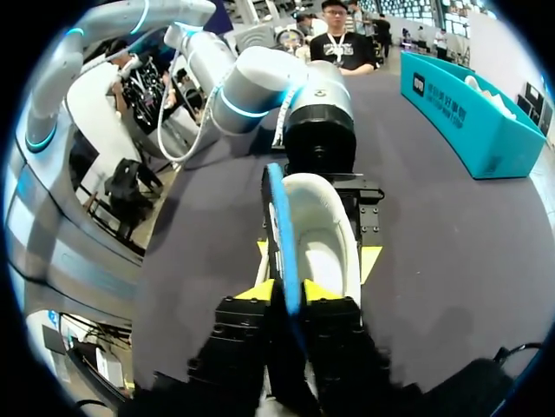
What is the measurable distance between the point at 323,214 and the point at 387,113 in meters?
0.372

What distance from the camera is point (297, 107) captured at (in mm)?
220

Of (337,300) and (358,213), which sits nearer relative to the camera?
(337,300)

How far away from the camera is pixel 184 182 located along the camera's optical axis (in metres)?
0.371

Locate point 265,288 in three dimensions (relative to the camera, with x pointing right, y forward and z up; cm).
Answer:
(-1.4, 9.8, -4.3)

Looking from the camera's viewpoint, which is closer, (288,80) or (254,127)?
(288,80)

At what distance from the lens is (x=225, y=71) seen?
0.247 m

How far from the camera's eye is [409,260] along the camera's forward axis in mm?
174

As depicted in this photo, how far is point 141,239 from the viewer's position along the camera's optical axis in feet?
4.877

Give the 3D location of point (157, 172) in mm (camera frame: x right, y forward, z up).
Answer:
(-1927, 2103, 603)

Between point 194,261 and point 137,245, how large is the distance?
3.485ft

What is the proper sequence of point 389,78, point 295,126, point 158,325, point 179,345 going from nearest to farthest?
point 295,126 → point 179,345 → point 158,325 → point 389,78

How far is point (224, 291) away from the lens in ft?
0.692

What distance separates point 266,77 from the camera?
20.7cm

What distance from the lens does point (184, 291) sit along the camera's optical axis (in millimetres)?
222

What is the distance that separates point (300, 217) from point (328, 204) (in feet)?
0.097

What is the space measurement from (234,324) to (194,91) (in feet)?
13.777
